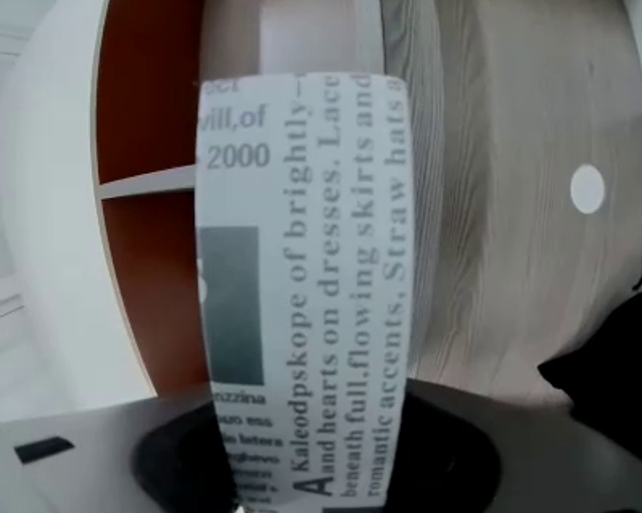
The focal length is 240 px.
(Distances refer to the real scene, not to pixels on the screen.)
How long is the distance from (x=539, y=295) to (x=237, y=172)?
308 millimetres

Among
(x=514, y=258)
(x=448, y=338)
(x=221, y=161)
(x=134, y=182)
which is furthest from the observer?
(x=448, y=338)

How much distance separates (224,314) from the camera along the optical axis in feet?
0.175

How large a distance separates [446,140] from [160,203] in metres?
0.282

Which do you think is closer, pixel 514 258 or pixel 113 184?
pixel 113 184

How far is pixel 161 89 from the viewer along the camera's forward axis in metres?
0.194

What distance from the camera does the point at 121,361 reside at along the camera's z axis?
19.88 inches

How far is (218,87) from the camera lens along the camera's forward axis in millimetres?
47

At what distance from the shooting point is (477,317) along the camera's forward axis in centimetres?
23.6

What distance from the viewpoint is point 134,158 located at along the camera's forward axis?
0.181 m

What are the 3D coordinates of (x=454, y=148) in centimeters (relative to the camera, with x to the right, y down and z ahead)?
(12.2, -9.9, 19.7)

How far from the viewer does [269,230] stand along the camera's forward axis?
5.1cm

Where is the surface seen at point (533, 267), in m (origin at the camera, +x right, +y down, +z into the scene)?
(0.220, 0.011, 0.206)

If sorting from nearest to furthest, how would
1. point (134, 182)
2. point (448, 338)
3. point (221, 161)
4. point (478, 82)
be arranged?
point (221, 161) → point (134, 182) → point (478, 82) → point (448, 338)

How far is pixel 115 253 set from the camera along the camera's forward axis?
173 mm

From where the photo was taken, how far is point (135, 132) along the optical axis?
177mm

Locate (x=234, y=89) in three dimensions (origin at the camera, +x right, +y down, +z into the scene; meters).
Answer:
(-0.020, -0.038, 0.047)

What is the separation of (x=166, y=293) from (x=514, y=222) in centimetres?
36.4

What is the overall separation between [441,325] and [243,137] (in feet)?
0.888

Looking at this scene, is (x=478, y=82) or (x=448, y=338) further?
(x=448, y=338)

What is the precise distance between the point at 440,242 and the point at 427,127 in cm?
10.8

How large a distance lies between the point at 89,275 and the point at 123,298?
444 millimetres

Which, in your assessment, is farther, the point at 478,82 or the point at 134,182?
the point at 478,82
